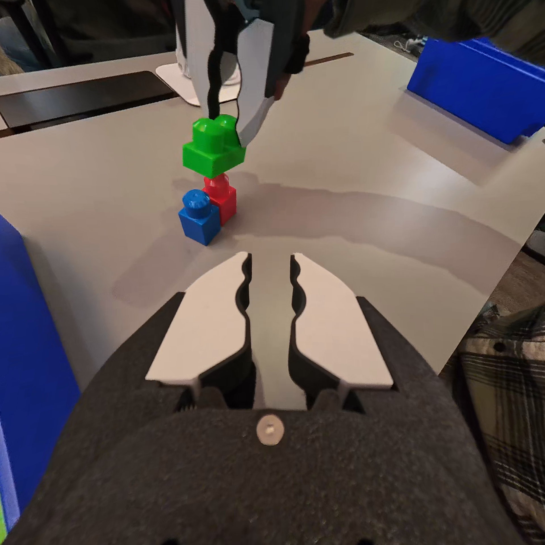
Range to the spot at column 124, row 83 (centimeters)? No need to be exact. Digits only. 42
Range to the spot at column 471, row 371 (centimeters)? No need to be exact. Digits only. 31
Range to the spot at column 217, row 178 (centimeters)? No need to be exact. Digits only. 25
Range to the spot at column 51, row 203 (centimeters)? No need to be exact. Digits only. 27
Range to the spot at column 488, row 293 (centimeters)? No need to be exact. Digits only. 29
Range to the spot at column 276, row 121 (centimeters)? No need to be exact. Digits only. 42
